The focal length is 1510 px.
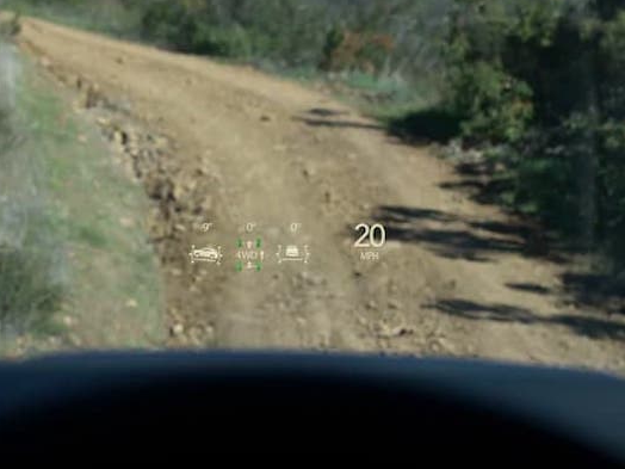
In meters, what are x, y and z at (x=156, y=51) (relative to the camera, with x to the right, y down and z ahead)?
(-2.50, -2.93, 24.13)

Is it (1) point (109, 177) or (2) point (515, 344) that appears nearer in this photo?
(2) point (515, 344)

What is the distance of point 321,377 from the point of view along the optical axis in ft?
4.13

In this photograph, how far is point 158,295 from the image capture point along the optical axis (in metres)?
10.9

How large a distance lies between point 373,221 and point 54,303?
446 centimetres

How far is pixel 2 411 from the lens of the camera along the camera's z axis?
1.24 metres

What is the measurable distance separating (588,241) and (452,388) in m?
12.2

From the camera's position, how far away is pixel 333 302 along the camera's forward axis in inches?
432

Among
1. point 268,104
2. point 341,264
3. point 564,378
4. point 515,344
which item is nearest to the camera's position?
point 564,378

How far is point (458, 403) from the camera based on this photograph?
123cm

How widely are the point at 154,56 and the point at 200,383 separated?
72.0 feet

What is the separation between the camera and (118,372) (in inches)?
50.9

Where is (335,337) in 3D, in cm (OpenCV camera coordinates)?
(16, 69, 1011)

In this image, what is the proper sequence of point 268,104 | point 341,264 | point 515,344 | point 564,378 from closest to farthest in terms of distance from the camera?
point 564,378 < point 515,344 < point 341,264 < point 268,104

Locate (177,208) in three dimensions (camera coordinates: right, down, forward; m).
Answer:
(-1.19, -0.23, 13.27)

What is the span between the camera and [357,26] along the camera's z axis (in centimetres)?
2647

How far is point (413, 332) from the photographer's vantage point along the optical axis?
1037 centimetres

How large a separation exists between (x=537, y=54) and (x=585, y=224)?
14.4 ft

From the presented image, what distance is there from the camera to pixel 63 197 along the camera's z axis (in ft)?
41.5

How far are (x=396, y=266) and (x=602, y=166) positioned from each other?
3.16 m

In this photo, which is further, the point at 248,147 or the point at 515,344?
the point at 248,147

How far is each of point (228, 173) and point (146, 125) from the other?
217cm

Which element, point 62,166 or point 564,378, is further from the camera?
point 62,166
